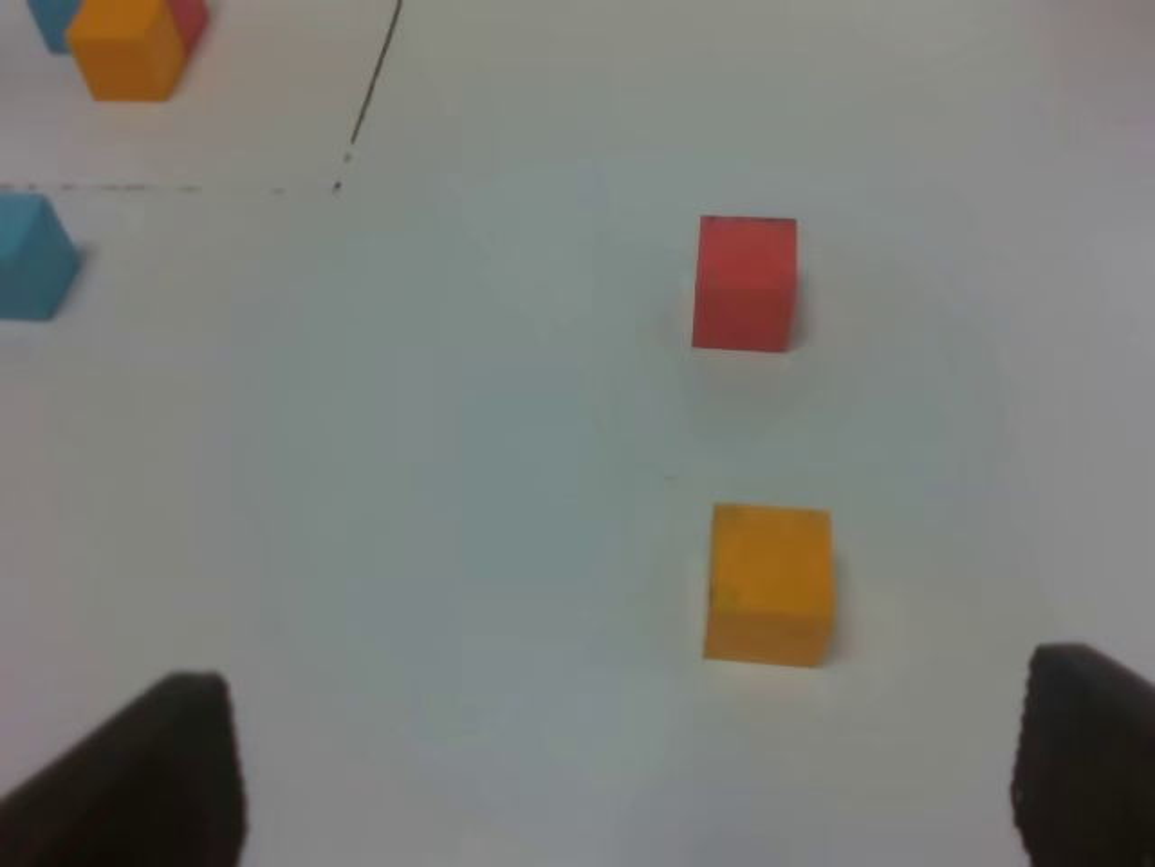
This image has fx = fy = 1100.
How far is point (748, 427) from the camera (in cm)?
44.1
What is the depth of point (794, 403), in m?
0.450
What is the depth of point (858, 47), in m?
0.608
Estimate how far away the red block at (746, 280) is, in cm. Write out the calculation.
Physical span ≈ 5.5 cm
Endpoints: (742, 350), (750, 216)
Span in the image = √((750 − 742)² + (350 − 216)²) = 134 px
Distance = focal length × physical span ÷ span in the image = 1100 × 5.5 ÷ 134 = 45.1 cm
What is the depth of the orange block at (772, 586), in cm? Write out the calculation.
Physical span ≈ 5.2 cm
Endpoints: (767, 662), (778, 509)
Span in the image = √((778 − 767)² + (662 − 509)²) = 153 px
Distance = focal length × physical span ÷ span in the image = 1100 × 5.2 ÷ 153 = 37.4 cm
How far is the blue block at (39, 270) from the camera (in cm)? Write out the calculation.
Physical span ≈ 5.3 cm
Endpoints: (39, 195), (39, 320)
Span in the image = 320 − 195 = 125 px
Distance = focal length × physical span ÷ span in the image = 1100 × 5.3 ÷ 125 = 46.6 cm
